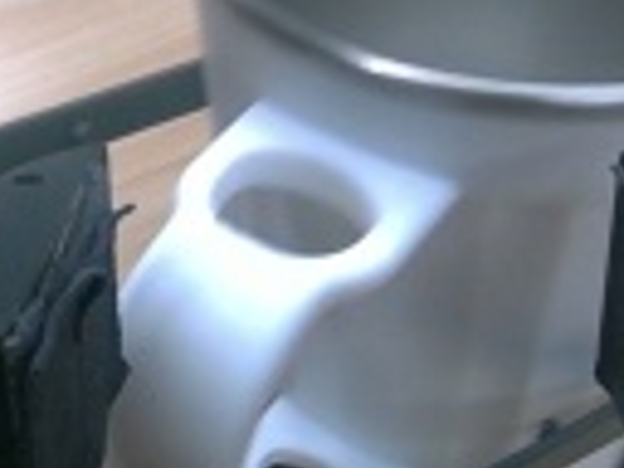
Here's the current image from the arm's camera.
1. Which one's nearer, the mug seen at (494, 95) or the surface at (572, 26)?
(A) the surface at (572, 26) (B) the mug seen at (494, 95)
B
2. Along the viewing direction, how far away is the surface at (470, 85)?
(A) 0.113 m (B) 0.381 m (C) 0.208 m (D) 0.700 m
A
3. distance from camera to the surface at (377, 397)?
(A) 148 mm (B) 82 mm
A
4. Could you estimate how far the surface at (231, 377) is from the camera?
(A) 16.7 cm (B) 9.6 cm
B
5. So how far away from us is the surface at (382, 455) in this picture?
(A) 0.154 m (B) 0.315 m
A
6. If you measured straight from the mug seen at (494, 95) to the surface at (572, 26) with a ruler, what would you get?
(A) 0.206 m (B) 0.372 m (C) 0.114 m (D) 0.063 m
D
